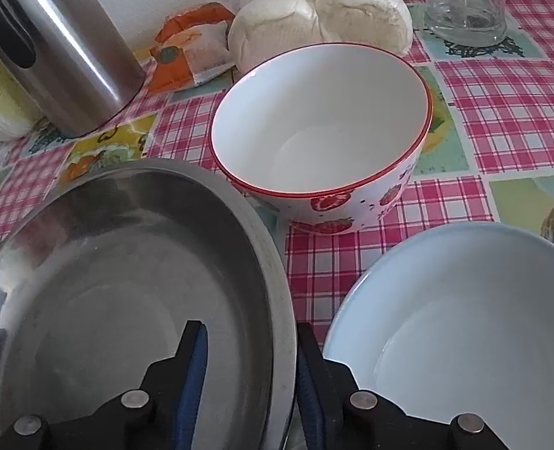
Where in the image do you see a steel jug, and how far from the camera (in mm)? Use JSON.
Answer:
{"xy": [50, 28], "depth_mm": 258}

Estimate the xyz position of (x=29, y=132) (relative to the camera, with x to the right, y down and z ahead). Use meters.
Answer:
(-0.359, -0.141, 0.427)

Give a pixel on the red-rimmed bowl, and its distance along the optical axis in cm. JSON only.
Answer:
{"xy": [320, 133], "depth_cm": 23.0}

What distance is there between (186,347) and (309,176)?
143 millimetres

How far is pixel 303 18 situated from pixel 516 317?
23.5 centimetres

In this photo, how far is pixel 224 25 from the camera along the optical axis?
1.137ft

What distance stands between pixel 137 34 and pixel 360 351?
52.5 centimetres

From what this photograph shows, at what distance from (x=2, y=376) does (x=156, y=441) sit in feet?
0.610

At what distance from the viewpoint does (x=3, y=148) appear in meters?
0.438

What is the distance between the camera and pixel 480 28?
0.249m

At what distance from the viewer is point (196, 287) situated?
164mm

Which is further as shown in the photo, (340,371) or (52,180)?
(52,180)

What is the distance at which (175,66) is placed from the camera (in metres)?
0.300

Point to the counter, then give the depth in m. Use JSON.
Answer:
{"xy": [531, 104], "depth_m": 0.208}

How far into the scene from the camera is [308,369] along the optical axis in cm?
9.2

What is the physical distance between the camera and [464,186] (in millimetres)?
195

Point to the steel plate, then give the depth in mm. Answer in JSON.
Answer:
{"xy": [120, 322], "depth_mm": 171}

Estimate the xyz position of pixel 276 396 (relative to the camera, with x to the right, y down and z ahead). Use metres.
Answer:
(0.000, 0.048, 0.093)

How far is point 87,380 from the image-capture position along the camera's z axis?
0.521 ft

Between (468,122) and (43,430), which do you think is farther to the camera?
(468,122)

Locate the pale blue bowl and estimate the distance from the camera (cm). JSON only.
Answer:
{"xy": [473, 351], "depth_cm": 12.5}

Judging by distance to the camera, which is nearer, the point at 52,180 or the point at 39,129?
the point at 52,180
